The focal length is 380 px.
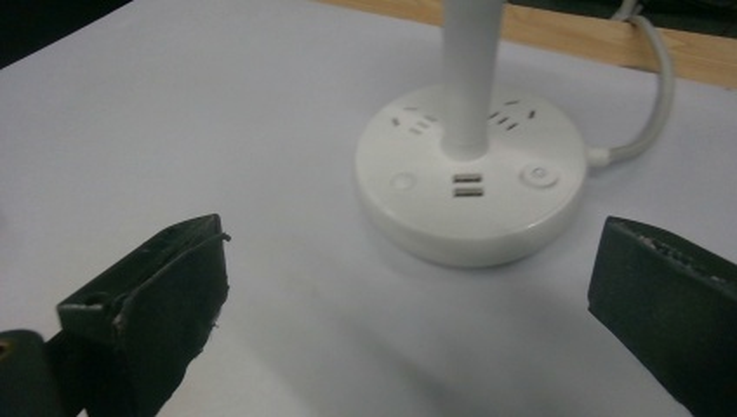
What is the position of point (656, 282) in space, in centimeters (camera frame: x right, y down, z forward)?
(5.5, 1.4, 7.1)

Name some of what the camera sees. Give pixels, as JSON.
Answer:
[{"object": "white cord", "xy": [663, 96]}]

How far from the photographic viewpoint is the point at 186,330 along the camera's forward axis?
7.2 cm

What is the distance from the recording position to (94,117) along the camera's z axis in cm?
32.1

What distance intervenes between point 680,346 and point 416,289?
120 mm

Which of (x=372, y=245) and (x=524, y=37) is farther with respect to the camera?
(x=524, y=37)

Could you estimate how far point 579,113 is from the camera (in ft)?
0.786

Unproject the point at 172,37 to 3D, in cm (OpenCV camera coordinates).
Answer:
(-20.6, -18.1, 39.7)

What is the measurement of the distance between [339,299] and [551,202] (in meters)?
0.108

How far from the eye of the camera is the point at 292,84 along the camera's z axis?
30.7 centimetres

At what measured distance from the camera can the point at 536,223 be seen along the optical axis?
0.162m

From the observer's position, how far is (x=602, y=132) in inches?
8.94

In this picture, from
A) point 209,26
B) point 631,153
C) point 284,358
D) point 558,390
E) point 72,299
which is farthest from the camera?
point 209,26

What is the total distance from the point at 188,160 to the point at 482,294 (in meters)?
0.215

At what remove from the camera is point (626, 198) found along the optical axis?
0.195 meters

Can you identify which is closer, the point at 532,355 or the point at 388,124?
the point at 532,355

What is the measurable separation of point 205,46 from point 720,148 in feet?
1.352

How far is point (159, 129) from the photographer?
29.5 centimetres
